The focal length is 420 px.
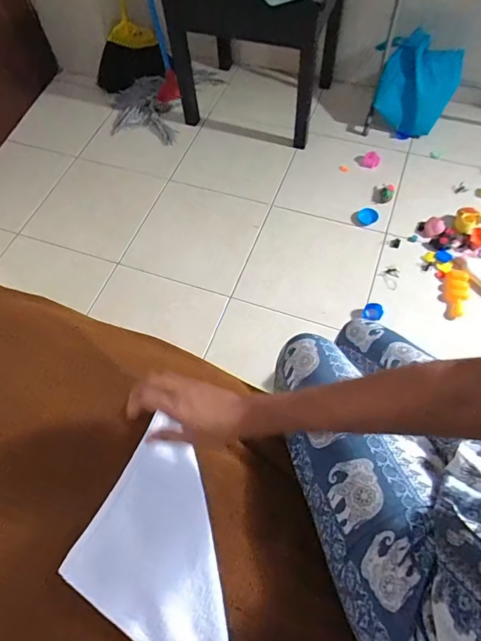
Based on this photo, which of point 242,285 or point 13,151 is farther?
point 13,151

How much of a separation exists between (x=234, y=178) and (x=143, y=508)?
61.26 inches

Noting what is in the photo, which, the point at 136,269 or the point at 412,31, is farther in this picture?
the point at 412,31

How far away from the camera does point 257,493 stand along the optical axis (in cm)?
53.9

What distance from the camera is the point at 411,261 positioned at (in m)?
1.377

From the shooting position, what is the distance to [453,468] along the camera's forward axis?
1.583 feet

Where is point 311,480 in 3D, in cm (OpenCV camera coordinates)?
(8.7, 19.8, 52.2)

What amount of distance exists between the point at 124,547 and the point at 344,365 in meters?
0.354

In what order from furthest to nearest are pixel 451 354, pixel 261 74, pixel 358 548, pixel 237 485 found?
pixel 261 74 → pixel 451 354 → pixel 237 485 → pixel 358 548

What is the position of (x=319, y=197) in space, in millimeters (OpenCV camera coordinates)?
(320, -496, 1705)

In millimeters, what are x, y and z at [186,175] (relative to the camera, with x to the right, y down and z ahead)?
(-224, -596, 1732)

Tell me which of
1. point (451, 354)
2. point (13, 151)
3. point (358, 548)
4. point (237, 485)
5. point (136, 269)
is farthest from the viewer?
point (13, 151)

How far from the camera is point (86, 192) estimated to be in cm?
163.7

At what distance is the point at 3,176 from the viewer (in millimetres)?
1621

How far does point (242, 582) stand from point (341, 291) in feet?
3.172

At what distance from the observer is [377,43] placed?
159.1 centimetres

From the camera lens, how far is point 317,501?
20.10 inches

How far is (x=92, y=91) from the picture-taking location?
1.814 m

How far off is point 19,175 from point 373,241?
134.8 cm

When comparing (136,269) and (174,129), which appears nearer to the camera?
(136,269)

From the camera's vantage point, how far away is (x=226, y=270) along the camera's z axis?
4.713 ft

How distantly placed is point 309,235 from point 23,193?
1.098 metres

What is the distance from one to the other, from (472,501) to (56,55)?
2.149 meters
